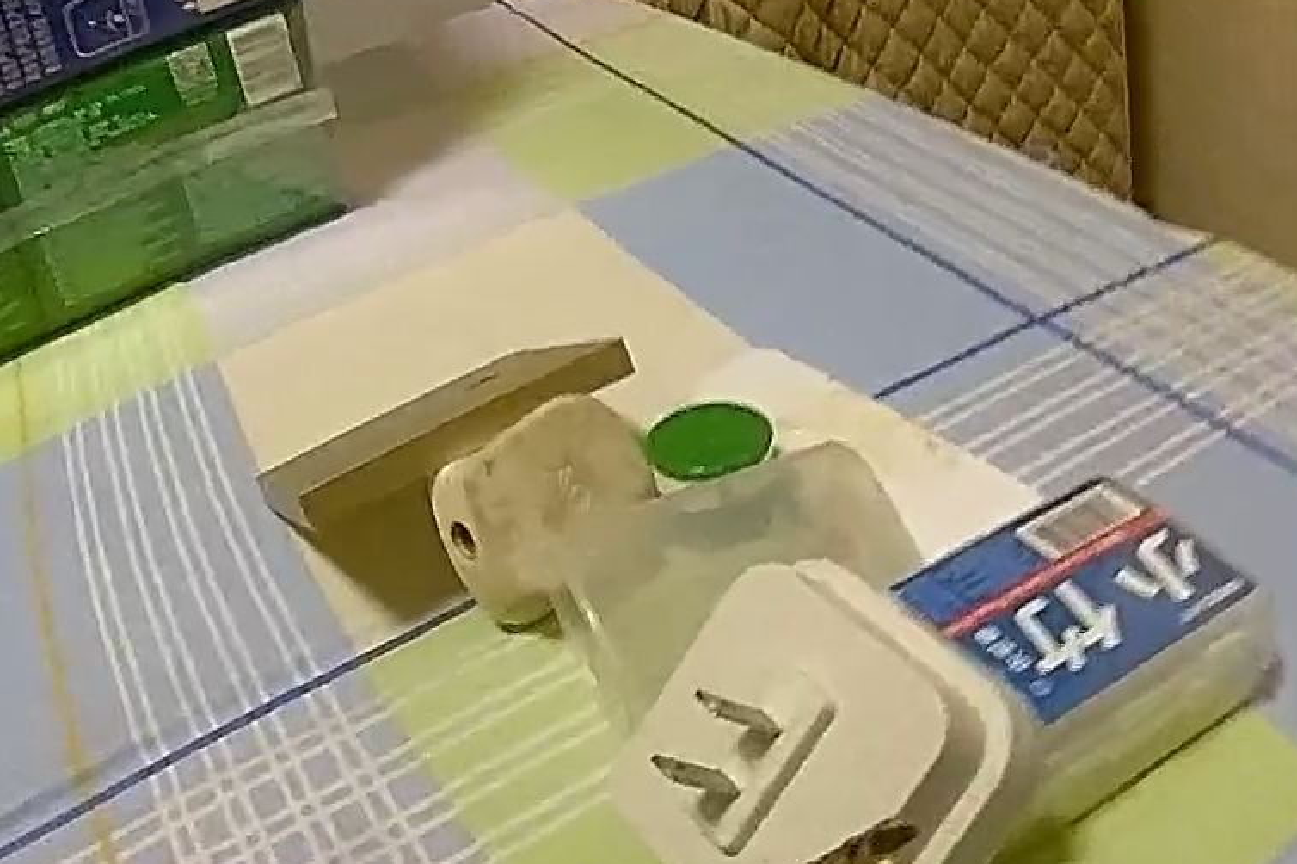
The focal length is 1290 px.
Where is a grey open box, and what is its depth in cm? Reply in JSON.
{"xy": [437, 450], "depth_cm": 28.6}
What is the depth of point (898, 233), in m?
0.428
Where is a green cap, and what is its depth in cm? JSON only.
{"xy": [713, 450], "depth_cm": 29.7}
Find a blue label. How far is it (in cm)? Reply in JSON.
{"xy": [1100, 630], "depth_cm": 24.0}
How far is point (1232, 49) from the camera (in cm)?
86.6
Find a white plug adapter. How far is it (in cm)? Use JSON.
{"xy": [807, 737], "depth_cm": 20.5}
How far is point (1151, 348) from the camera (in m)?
0.365
